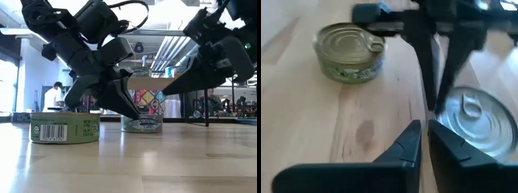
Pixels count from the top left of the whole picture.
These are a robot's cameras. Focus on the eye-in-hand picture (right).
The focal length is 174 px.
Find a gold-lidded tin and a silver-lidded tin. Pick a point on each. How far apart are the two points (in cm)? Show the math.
Gold-lidded tin: at (348, 51), depth ≈ 20.3 cm
Silver-lidded tin: at (481, 126), depth ≈ 20.2 cm
Offset in the image plane ≈ 17.7 cm
Depth offset = 20.3 − 20.2 = 0.1 cm
Straight-line distance = √(offset in the image plane² + depth offset²) = √(17.7² + 0.1²) = 17.7 cm
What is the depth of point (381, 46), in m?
0.216
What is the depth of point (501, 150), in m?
0.188
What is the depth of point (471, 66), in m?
0.275
